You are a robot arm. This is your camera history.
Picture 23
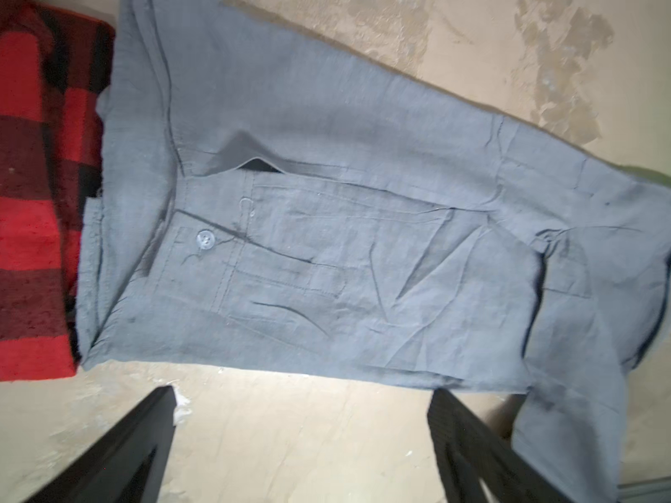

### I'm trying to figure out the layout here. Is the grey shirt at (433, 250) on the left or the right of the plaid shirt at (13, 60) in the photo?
right

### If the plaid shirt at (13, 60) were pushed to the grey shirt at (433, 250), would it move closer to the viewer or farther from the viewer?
farther

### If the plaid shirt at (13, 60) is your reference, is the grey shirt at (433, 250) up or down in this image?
down

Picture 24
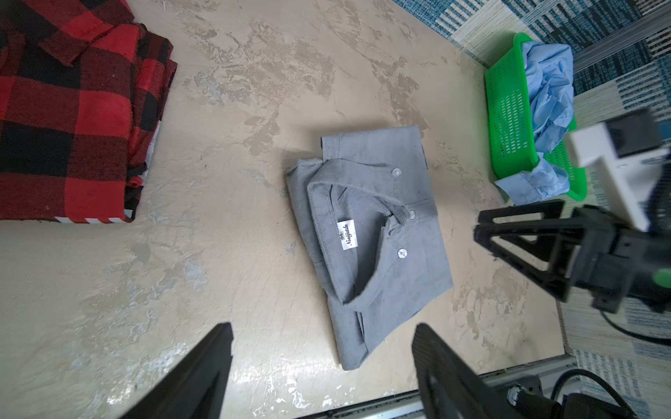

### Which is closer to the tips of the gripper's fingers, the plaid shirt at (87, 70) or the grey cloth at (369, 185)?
the grey cloth

